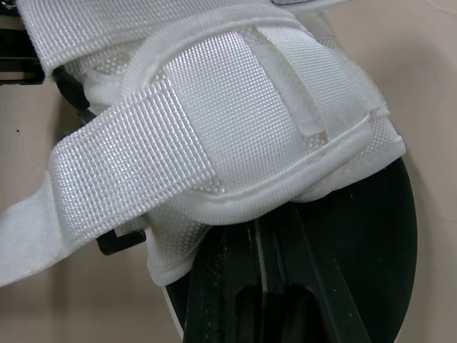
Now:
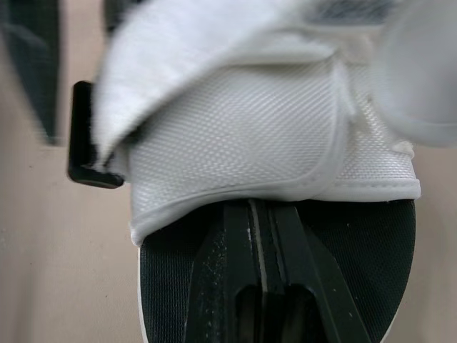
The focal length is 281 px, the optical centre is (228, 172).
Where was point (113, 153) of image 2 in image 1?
moved
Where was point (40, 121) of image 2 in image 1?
moved
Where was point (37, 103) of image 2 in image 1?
moved
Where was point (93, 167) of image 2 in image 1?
moved
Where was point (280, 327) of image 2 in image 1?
on the gripper
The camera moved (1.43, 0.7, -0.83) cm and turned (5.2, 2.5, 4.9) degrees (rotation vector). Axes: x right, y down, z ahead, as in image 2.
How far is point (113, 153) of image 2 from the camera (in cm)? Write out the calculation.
Same point in image 1: it moved, so can't triangulate
Depth ~ 7.5 cm
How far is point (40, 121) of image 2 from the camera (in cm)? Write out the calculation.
Same point in image 1: it moved, so can't triangulate
Depth ~ 6.5 cm
